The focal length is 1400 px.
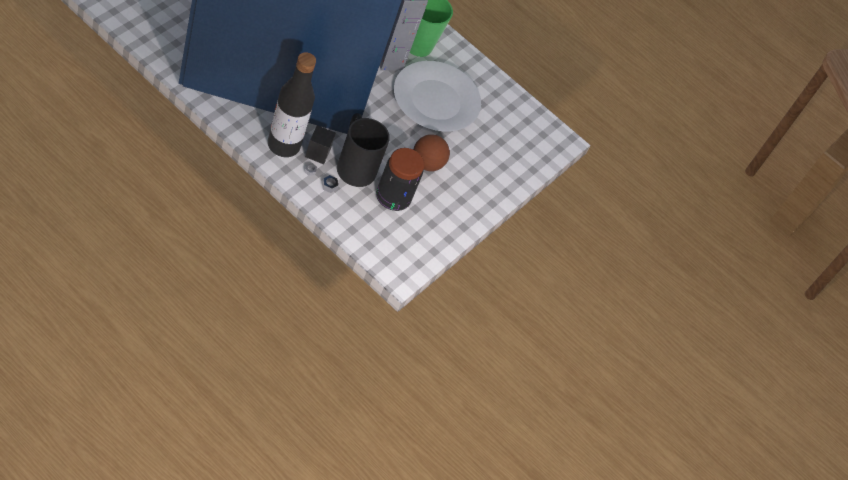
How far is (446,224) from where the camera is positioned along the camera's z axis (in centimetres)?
248.0

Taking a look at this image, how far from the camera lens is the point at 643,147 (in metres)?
3.629

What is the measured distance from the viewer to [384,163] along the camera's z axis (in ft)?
8.272

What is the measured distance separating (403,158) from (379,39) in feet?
0.687

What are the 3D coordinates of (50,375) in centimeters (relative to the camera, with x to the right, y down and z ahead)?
(-76.6, 27.8, 287.0)

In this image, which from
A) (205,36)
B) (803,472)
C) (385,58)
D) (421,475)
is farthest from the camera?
(803,472)

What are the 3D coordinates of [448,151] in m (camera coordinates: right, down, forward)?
(0.044, -0.158, 2.505)

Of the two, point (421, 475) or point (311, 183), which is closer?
point (311, 183)

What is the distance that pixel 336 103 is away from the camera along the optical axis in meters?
2.475

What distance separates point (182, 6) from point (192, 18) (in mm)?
257

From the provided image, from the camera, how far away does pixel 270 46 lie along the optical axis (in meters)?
2.385

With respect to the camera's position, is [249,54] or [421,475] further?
[421,475]

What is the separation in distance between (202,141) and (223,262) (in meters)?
0.337

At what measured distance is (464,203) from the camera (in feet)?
8.254

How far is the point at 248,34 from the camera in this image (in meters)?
2.370

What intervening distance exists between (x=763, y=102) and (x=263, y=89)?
1.823 m

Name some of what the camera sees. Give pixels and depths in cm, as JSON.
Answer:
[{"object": "mug", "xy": [362, 151], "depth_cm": 239.5}, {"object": "cup", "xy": [431, 27], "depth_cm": 260.3}]

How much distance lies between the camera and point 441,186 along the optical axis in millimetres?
2524
